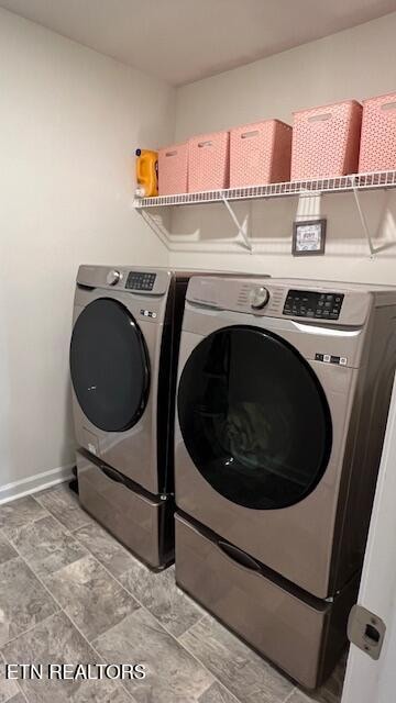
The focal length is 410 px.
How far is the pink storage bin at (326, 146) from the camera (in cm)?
166.2
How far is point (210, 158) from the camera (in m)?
2.096
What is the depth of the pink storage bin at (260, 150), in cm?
189.6
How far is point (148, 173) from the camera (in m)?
2.416
